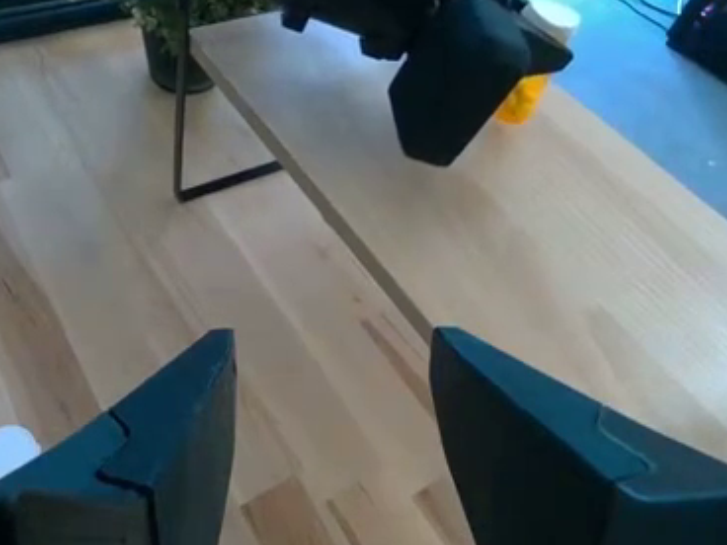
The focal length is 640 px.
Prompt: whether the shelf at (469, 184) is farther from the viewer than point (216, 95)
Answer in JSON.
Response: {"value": false}

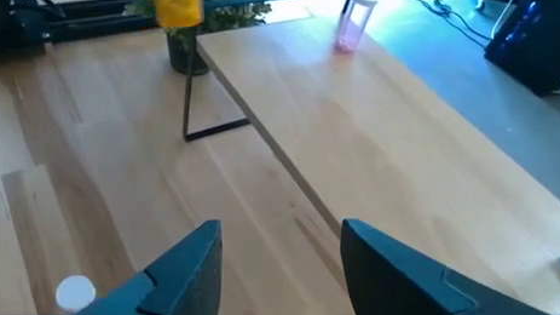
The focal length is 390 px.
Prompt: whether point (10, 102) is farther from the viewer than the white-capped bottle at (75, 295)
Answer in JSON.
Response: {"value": true}

